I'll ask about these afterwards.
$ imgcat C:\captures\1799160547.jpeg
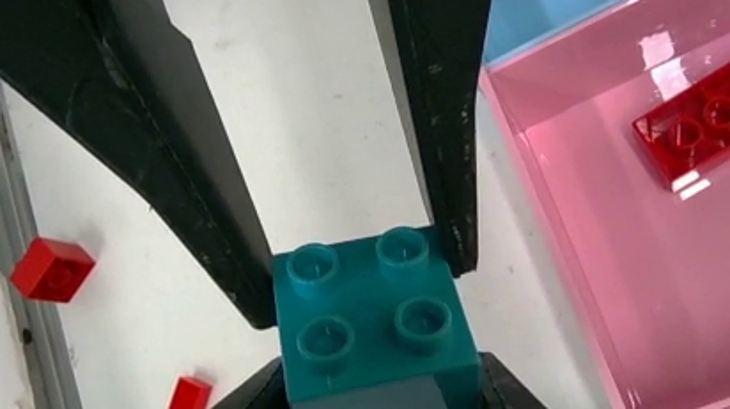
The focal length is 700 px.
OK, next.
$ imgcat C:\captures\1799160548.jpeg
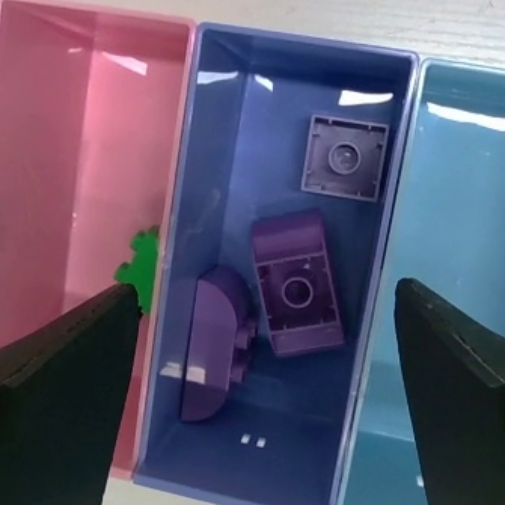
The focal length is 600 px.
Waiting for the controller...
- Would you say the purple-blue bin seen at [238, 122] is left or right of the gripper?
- left
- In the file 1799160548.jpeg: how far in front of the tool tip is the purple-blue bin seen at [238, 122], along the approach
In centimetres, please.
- 12.2 cm
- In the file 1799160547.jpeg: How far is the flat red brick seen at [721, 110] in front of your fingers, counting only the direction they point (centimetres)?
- 15.9 cm
